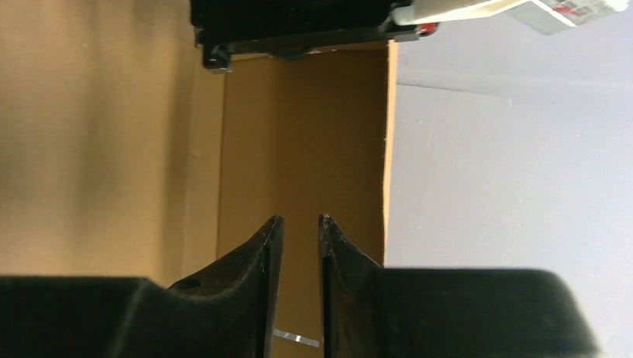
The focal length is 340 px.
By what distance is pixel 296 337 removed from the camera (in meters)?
0.234

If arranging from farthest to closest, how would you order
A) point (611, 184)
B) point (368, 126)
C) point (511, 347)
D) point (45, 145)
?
1. point (611, 184)
2. point (368, 126)
3. point (45, 145)
4. point (511, 347)

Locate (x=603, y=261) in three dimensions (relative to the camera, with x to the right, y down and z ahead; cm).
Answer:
(45.7, 13.2, 52.5)

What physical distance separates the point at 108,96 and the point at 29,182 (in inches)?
2.22

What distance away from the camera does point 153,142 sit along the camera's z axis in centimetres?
20.9

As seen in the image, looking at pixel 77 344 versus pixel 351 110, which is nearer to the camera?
pixel 77 344

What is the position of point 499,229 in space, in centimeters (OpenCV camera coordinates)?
(31.7, 8.8, 57.5)

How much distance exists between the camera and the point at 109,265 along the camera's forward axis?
0.194 metres

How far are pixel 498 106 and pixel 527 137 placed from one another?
7.0cm

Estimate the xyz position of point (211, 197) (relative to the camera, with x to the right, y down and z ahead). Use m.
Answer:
(-0.084, 0.015, 0.268)

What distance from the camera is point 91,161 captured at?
176 mm

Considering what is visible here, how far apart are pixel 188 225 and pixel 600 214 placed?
2.001 feet

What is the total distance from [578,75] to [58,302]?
676 millimetres

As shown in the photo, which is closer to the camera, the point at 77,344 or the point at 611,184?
the point at 77,344

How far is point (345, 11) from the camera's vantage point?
115 mm

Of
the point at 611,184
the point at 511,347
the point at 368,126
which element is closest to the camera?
the point at 511,347

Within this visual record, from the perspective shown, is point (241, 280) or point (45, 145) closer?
point (241, 280)

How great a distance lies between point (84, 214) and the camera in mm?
177

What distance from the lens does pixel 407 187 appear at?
62.7cm

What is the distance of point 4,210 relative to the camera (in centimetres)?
14.5

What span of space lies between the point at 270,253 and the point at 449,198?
0.547m

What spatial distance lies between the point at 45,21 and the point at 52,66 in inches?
0.73

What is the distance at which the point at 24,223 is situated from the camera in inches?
6.00
